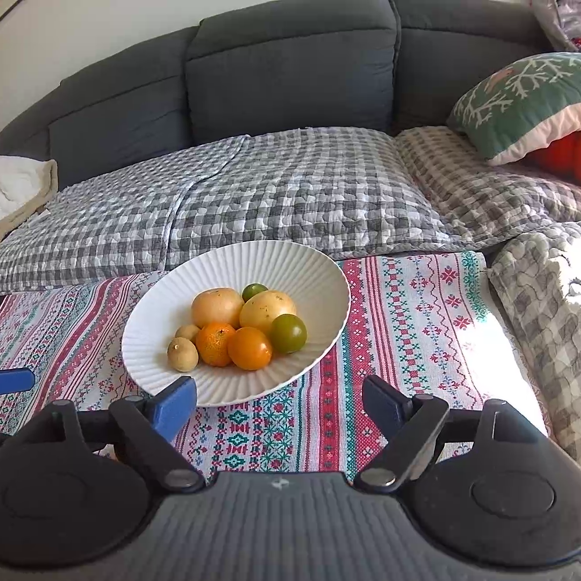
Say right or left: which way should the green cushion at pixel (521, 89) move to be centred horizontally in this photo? left
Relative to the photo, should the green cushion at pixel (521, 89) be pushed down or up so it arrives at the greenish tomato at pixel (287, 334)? down
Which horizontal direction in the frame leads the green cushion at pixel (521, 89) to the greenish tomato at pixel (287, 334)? left
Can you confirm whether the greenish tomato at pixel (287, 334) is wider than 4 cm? No
